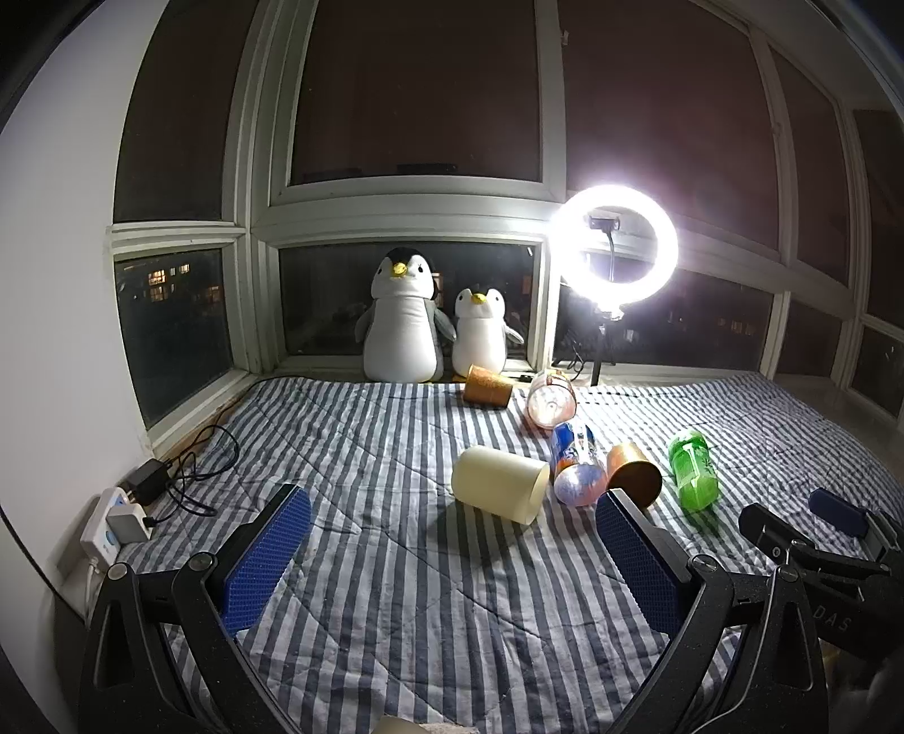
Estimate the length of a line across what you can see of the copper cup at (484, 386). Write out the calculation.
Physical size ≈ 8.5 cm
Opposite edges: (465, 381), (510, 394)
Apparent size = √((510 - 465)² + (394 - 381)²) = 47 px
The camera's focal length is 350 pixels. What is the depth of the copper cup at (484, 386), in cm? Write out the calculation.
Depth = focal length · physical size / apparent size = 350 · 8.5 / 47 = 63.3 cm
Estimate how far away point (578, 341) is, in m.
0.80
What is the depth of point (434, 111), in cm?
61.3
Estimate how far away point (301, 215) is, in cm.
67.5
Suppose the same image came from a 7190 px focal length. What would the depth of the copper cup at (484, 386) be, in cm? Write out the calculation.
Depth = focal length · physical size / apparent size = 7190 · 8.5 / 47 = 1300.3 cm
